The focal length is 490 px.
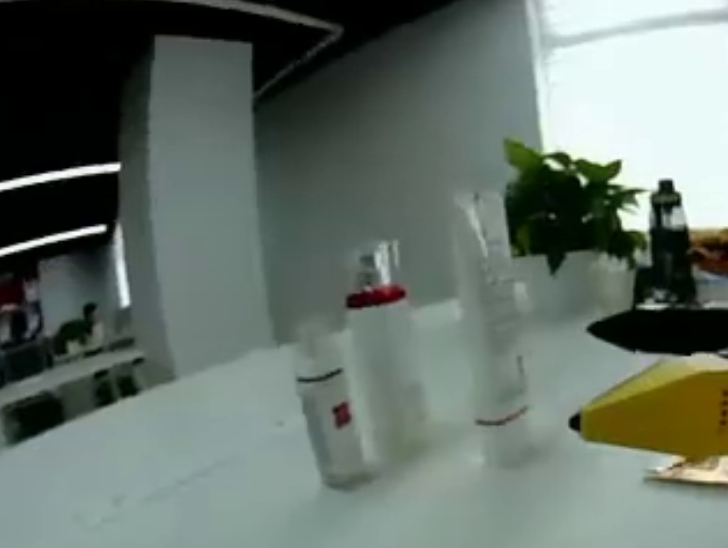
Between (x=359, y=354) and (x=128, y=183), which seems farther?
(x=128, y=183)

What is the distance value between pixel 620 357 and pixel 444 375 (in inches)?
8.69

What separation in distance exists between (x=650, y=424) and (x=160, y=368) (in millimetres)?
2743

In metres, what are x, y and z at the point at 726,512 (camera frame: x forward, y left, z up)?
(0.176, -0.182, -0.118)

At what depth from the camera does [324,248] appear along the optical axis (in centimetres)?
332.1

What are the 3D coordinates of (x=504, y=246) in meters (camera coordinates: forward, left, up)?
(0.311, -0.091, 0.019)

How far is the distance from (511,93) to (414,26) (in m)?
0.88

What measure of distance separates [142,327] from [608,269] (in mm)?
2561

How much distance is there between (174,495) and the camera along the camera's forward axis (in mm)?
353

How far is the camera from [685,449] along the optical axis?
10.4 cm

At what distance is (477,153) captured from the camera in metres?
2.51

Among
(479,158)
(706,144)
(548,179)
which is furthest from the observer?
(479,158)

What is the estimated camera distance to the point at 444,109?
264.2 centimetres

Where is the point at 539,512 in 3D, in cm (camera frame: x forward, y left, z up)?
(23.2, -9.3, -13.0)

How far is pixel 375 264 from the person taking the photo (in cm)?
36.6

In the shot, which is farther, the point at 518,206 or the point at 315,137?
the point at 315,137

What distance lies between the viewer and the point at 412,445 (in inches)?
13.97

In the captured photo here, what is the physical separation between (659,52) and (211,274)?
8.304ft

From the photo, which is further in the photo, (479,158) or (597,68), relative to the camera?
(479,158)

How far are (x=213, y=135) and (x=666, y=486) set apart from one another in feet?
9.62

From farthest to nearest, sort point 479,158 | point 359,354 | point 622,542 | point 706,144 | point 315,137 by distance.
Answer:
1. point 315,137
2. point 479,158
3. point 706,144
4. point 359,354
5. point 622,542

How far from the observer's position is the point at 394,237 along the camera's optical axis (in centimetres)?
290.4

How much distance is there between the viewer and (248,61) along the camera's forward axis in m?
2.95
